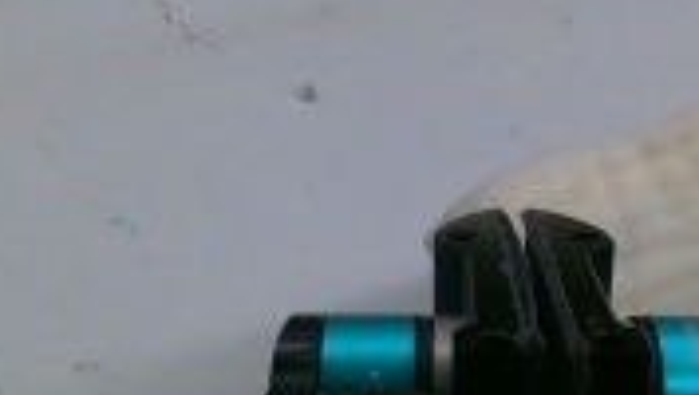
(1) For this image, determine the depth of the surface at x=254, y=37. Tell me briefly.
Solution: 0.237 meters from the camera.
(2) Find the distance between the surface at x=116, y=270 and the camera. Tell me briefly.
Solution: I'd say 0.186 meters.
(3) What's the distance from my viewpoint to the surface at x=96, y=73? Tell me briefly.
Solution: 0.223 meters, roughly.
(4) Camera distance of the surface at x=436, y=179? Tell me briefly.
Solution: The depth is 0.210 meters.
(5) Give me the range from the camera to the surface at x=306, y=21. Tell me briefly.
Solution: It's roughly 0.243 meters from the lens.
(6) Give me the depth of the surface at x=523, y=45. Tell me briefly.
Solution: That's 0.245 meters.
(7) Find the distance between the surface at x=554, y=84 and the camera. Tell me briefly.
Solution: That's 0.236 meters.
